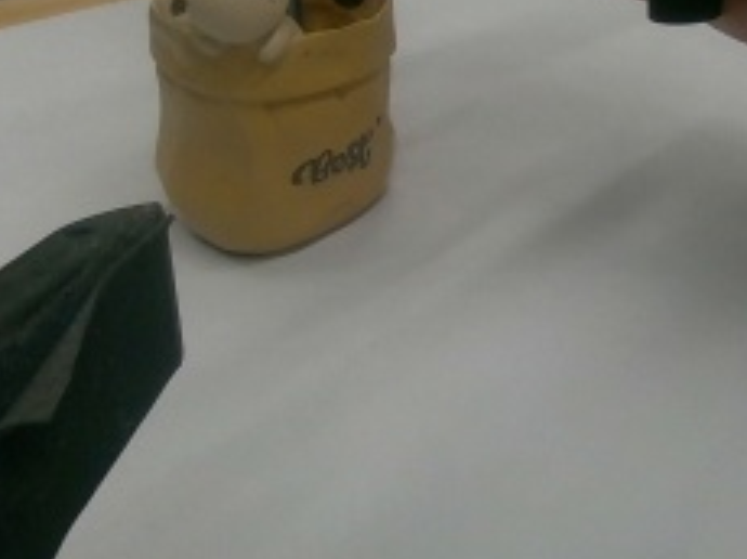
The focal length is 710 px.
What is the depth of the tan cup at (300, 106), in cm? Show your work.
Physical size ≈ 7.3 cm
Endpoints: (161, 114), (388, 102)
Apparent size = √((388 - 161)² + (114 - 102)²) = 227 px
Depth = focal length · physical size / apparent size = 710 · 7.3 / 227 = 22.8 cm
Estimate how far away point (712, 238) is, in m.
0.269
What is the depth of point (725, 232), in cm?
27.3
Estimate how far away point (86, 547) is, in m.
0.160
